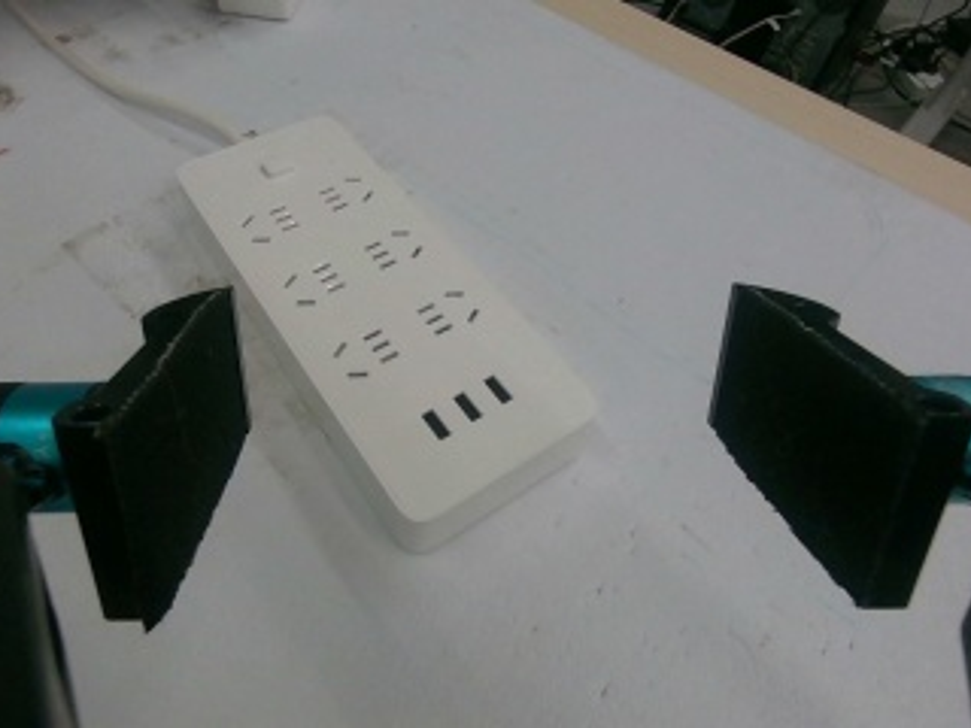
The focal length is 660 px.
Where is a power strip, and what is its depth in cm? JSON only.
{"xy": [453, 404], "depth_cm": 23.6}
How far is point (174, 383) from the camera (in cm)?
8.9
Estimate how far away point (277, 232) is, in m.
0.284
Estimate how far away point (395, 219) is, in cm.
28.9
